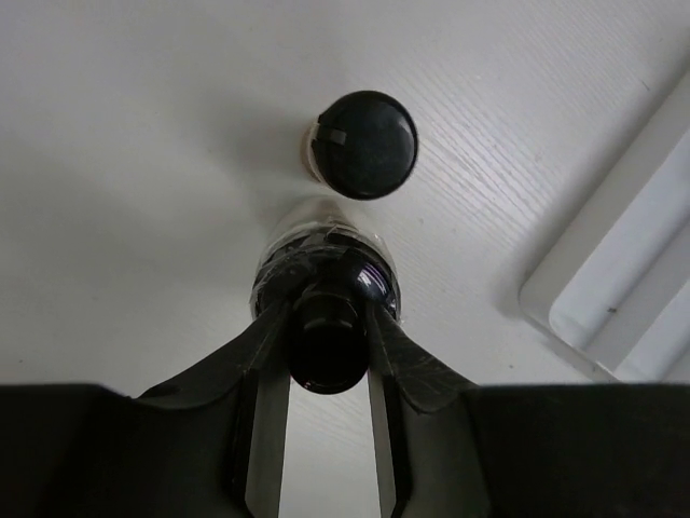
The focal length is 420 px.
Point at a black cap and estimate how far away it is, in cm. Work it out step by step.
Position in the image: (364, 145)
Edge pixels: (318, 169), (412, 122)
Span in the image = √((412 − 318)² + (169 − 122)²) = 105 px
True span ≈ 4.0 cm
Depth = focal length × true span ÷ span in the image = 420 × 4.0 ÷ 105 = 16.0 cm
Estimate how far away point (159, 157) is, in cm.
24.4
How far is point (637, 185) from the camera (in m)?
0.267
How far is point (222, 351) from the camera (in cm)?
9.8
